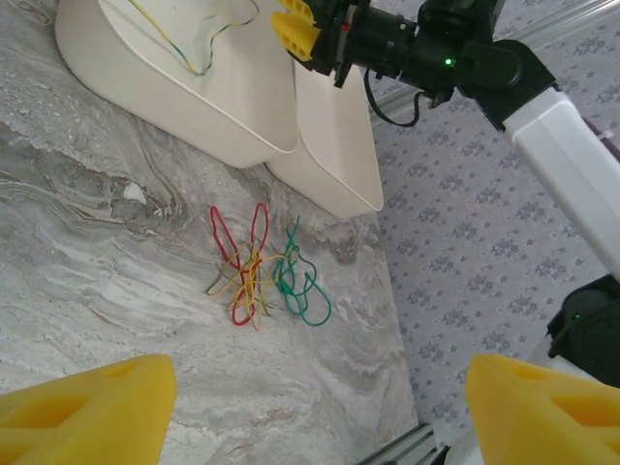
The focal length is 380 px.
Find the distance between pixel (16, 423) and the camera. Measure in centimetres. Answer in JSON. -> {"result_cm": 6.4}
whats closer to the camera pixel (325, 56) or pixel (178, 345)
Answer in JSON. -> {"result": "pixel (178, 345)"}
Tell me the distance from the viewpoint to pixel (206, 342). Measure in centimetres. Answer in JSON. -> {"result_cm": 35.3}
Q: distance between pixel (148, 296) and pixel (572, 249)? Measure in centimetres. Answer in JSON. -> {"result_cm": 72.3}
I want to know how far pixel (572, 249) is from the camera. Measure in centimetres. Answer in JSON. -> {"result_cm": 69.7}
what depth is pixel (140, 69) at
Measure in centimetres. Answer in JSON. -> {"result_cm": 29.3}
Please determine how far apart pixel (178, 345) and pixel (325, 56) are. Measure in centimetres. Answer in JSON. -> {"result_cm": 32.2}
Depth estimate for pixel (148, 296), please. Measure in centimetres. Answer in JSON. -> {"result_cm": 31.7}
